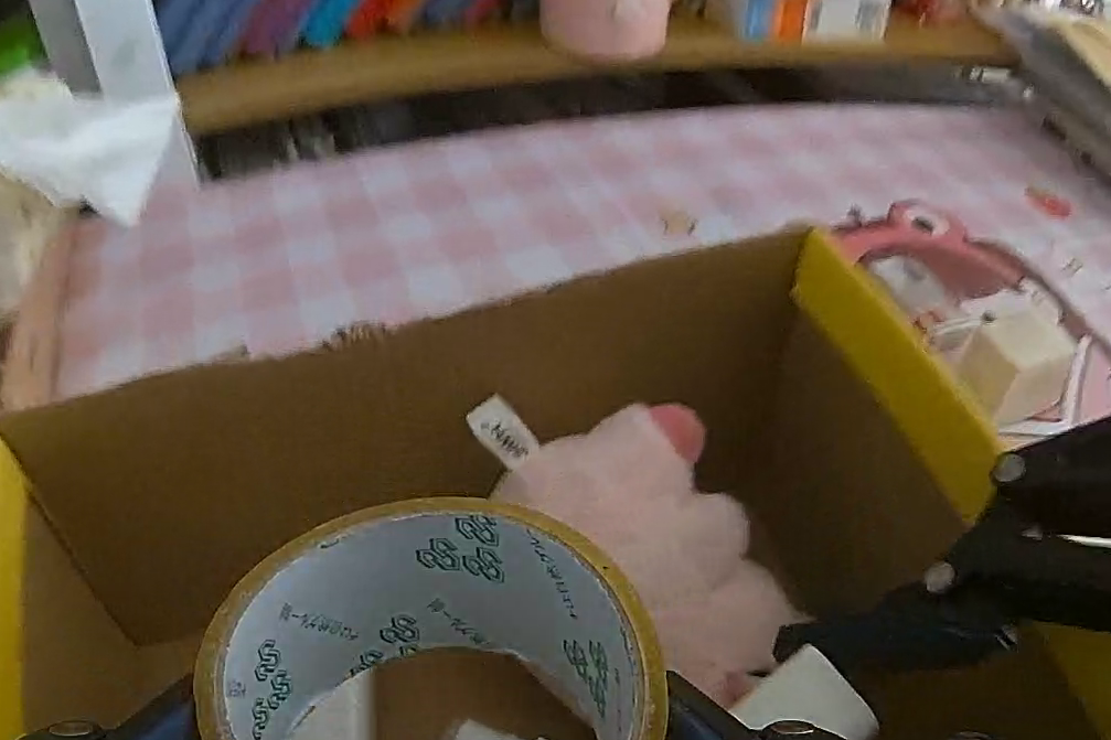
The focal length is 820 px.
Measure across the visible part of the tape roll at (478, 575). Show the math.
True size ≈ 7.3 cm
Edge pixels: (195, 704), (666, 704)
Size in pixels = 666 - 195 = 471 px
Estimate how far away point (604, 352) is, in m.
0.222
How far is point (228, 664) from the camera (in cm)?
13.7
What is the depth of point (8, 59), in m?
0.442
